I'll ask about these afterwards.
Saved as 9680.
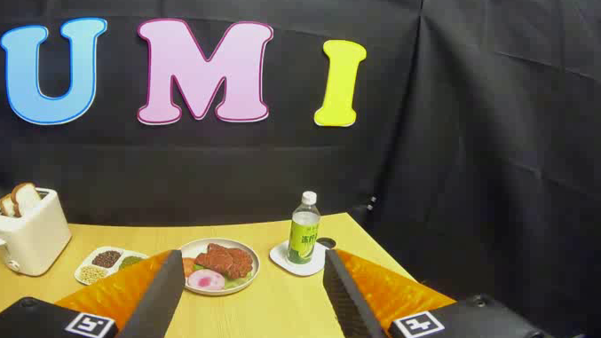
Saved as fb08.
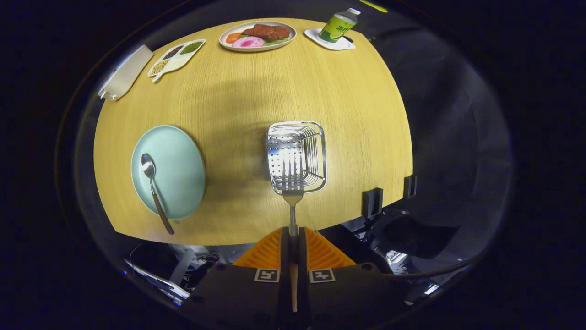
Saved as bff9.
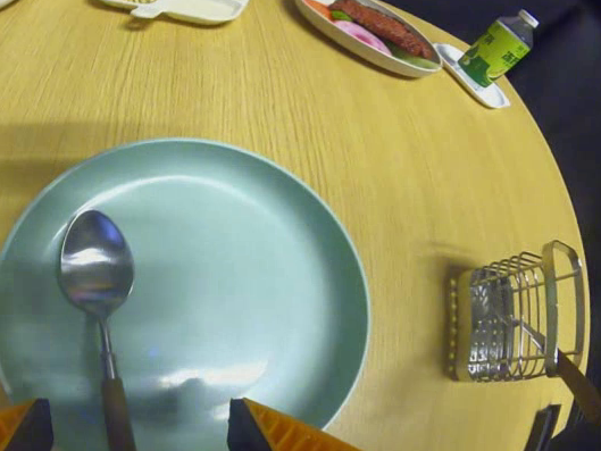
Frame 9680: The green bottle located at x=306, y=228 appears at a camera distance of 23.9 inches.
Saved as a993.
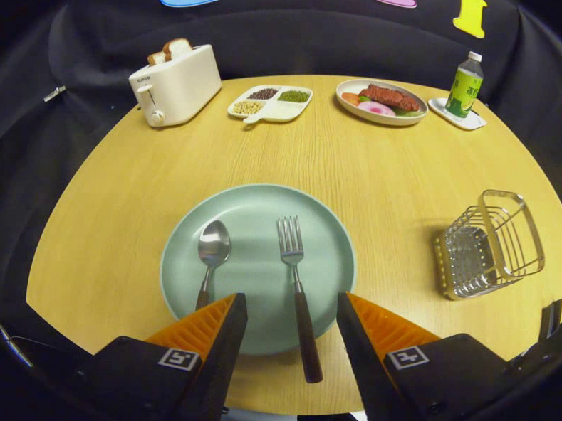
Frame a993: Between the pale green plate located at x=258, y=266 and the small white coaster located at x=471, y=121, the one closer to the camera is the pale green plate.
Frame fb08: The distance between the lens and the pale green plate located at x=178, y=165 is 9.1 inches.
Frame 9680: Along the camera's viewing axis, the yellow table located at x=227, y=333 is 17.0 inches out.
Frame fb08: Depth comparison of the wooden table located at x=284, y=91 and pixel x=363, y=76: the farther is pixel x=363, y=76.
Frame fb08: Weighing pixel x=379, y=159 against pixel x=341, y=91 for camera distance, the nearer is pixel x=341, y=91.
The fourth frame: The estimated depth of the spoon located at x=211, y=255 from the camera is 9.5 inches.
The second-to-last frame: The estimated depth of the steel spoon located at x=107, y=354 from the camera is 6.1 inches.
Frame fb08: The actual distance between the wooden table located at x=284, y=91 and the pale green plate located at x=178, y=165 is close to 10.8 inches.
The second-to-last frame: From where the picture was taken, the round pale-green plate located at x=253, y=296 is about 8.1 inches away.
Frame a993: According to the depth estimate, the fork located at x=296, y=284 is 8.3 inches from the camera.
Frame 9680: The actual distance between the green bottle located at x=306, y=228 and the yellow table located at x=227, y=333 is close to 11.6 inches.
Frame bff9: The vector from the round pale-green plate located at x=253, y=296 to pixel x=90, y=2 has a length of 14.4 inches.
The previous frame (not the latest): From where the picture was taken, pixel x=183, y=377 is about 6.8 inches away.
